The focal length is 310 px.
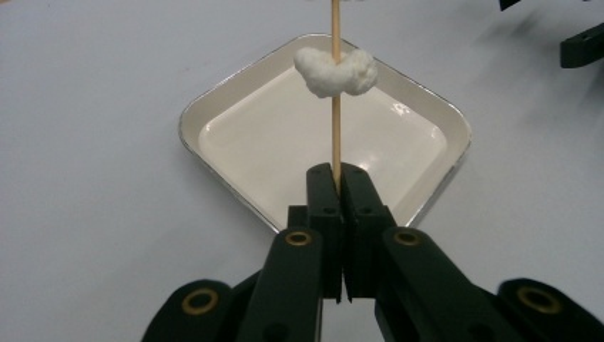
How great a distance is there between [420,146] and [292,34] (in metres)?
0.15

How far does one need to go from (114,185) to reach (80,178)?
2.2 centimetres

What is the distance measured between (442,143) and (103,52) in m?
0.27

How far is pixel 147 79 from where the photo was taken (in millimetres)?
234

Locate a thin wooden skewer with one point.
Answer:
(335, 140)

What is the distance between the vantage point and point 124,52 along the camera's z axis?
24.8 cm

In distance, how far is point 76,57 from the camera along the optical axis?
0.790ft

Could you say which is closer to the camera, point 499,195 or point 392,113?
point 499,195

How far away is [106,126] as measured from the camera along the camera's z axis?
0.679 feet

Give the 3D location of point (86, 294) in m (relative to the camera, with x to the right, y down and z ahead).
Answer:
(-0.107, 0.061, 0.151)

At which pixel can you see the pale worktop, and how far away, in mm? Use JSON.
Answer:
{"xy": [86, 177], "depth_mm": 186}

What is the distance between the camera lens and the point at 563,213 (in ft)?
0.65

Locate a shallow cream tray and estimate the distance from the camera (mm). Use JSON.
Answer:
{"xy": [214, 107], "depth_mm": 211}

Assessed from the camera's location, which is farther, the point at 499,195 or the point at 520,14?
the point at 520,14

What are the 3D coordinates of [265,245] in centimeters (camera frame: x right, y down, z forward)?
(-2.0, 4.1, 17.1)

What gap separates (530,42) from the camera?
298mm

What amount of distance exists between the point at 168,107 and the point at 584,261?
11.07 inches

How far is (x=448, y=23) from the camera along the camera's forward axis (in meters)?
0.31

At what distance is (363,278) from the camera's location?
0.08m
